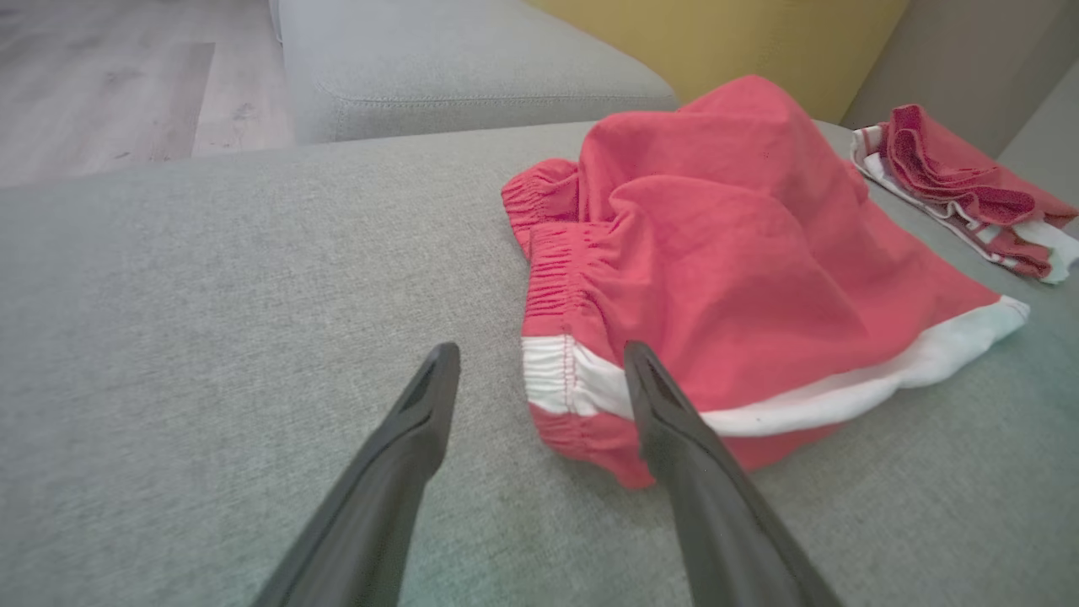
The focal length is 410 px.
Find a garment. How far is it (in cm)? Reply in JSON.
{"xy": [713, 247], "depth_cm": 13.9}
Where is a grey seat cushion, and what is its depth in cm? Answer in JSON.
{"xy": [238, 287], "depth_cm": 16.1}
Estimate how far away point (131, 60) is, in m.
1.384
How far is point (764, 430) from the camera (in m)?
0.124
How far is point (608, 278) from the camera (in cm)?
12.6
